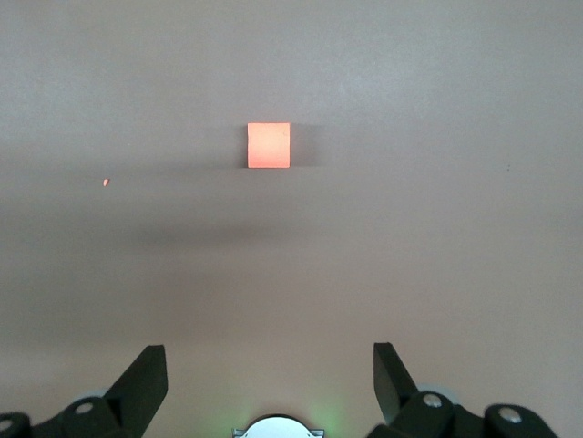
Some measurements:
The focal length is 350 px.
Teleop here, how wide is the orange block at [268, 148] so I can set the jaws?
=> 0.06 m
